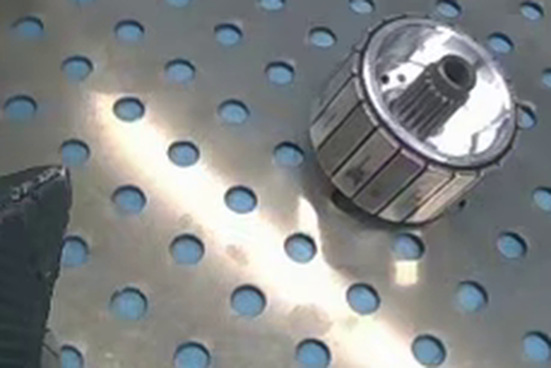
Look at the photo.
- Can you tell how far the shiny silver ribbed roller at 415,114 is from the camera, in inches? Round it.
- 8 in
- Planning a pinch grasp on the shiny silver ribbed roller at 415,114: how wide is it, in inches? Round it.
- 2 in
